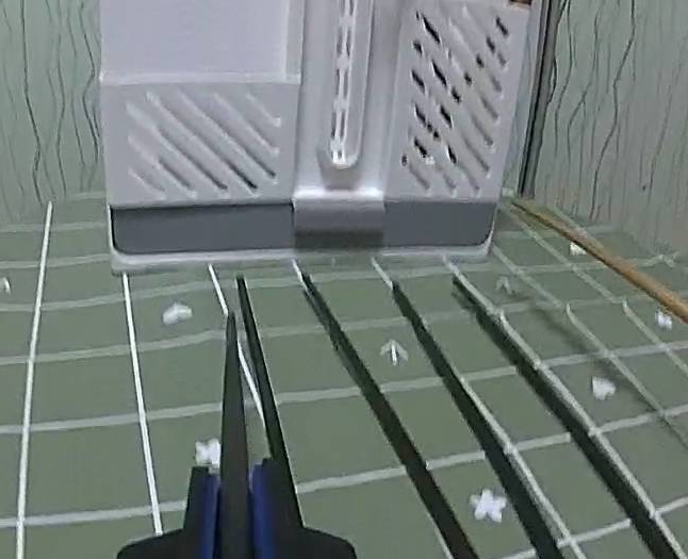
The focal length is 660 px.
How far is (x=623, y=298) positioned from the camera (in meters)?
0.403

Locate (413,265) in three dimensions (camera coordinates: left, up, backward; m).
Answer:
(-0.043, 0.009, -0.400)

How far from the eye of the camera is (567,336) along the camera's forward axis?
1.145 ft

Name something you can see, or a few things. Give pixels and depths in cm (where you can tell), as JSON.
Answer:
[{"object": "white holder", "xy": [305, 105], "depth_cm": 34.8}, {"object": "black chopstick", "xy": [232, 436]}]

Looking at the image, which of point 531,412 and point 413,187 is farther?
point 413,187

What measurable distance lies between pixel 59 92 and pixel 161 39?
42.6 cm

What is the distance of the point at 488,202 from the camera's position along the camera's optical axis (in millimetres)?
405

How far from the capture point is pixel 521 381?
1.007 feet

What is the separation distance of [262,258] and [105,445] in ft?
0.551

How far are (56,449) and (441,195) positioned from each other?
0.860 feet

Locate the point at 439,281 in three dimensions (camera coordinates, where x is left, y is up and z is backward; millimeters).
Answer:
(-57, -1, -385)

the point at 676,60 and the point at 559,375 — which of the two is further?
the point at 676,60

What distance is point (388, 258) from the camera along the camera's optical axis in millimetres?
401

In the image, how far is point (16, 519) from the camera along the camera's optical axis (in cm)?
19.6

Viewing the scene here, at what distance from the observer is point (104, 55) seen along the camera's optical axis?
318 mm

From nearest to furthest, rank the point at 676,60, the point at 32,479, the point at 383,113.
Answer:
the point at 32,479
the point at 383,113
the point at 676,60

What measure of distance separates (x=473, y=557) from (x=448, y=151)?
241 millimetres

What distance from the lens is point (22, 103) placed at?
0.673 meters
